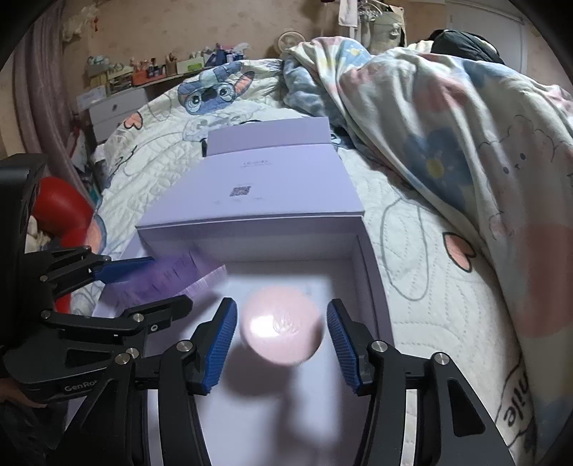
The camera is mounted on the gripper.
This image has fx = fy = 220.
the round pink compact at (281, 331) width (real): 41 millimeters.
the quilted bed at (411, 251) ↔ the rumpled floral duvet at (448, 125) distance: 191 millimeters.
